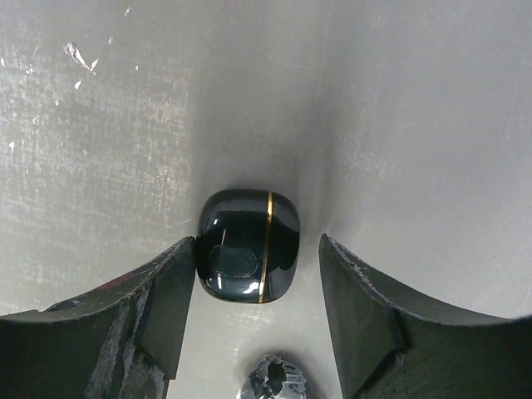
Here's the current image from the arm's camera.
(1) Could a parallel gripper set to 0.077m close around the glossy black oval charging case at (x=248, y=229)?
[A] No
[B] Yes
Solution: [B]
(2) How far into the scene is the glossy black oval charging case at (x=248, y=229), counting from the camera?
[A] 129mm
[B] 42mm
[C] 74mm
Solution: [A]
